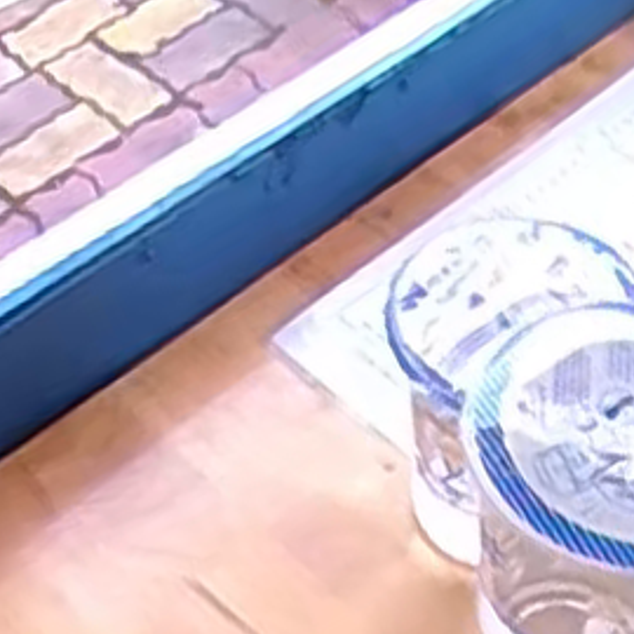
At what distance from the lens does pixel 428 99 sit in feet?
2.74

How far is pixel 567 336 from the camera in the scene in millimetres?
532

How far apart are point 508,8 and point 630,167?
0.385ft

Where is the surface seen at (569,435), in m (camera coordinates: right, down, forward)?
(0.087, 0.041, 0.501)

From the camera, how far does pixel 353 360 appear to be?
796 millimetres

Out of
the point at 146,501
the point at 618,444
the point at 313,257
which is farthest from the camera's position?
the point at 313,257

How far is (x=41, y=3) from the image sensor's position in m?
2.41

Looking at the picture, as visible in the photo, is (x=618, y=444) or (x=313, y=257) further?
(x=313, y=257)

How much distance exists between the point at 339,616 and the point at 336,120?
0.27 meters

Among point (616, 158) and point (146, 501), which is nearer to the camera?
point (146, 501)

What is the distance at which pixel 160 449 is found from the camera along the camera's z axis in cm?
73.1

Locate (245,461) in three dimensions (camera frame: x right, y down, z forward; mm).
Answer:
(-35, 71, 723)

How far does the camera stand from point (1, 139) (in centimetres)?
219.3

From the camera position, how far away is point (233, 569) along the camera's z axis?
0.69 m

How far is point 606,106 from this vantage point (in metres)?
0.90

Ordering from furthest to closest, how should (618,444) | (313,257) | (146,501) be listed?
(313,257)
(146,501)
(618,444)

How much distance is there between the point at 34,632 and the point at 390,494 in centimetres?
18.1

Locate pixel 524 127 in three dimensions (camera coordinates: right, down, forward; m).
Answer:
(0.126, -0.114, 0.893)

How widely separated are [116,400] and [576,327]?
298 millimetres

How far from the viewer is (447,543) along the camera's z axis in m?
0.70

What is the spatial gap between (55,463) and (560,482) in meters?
0.33

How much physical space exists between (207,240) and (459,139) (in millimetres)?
191
